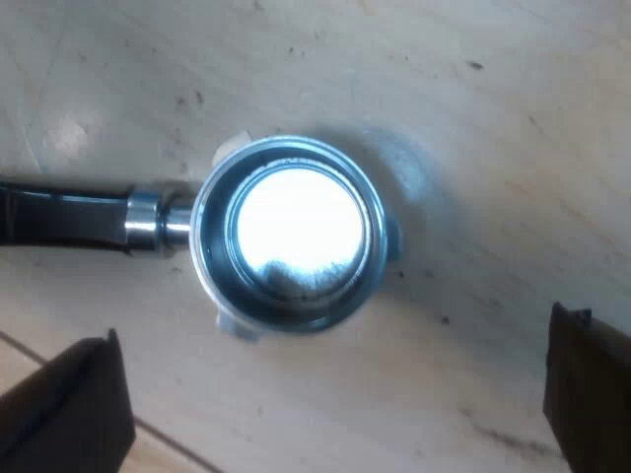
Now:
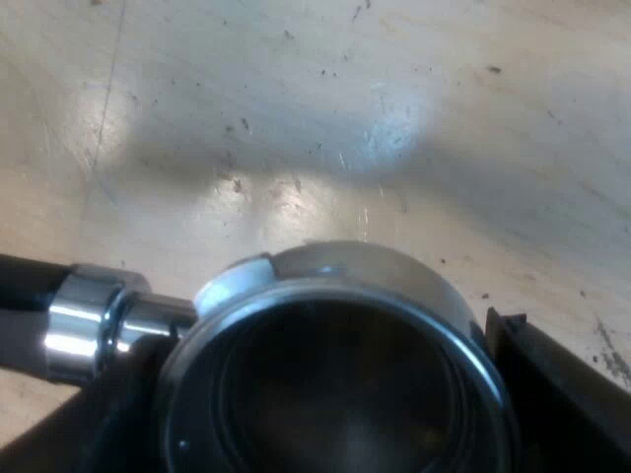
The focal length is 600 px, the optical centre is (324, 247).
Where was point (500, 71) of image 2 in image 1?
[481, 67]
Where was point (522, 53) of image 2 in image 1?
[506, 50]
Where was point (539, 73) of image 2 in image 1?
[523, 73]
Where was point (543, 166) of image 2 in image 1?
[519, 176]
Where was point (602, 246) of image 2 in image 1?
[576, 272]
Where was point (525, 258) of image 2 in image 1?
[491, 278]
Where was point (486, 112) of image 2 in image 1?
[462, 111]
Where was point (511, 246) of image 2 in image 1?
[476, 263]
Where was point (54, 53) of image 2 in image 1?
out of view
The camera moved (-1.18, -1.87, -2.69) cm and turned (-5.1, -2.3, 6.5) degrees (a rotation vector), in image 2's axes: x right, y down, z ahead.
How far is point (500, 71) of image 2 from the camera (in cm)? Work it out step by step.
In image 1: (481, 67)
Lens distortion: small
Corrected for the turn = (481, 67) rotated by (5.1, 2.3, -6.5) degrees = (487, -14)
Shift in y = -14 - 71 = -85 px
Pixels from centre = -14 - 247 = -261 px
Depth = (focal length * move down - pixels from centre * move ahead) / shift = (600 * (-1.87) - (-261) * (-2.69)) / (-85) = (-1122 - 702.09) / (-85) = -1824.09 / (-85) = 21.5 cm
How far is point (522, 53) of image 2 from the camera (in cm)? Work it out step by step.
In image 1: (506, 50)
Lens distortion: small
Corrected for the turn = (506, 50) rotated by (5.1, 2.3, -6.5) degrees = (512, -36)
Shift in y = -36 - 53 = -89 px
Pixels from centre = -36 - 247 = -283 px
Depth = (focal length * move down - pixels from centre * move ahead) / shift = (600 * (-1.87) - (-283) * (-2.69)) / (-89) = (-1122 - 761.27) / (-89) = -1883.27 / (-89) = 21.2 cm
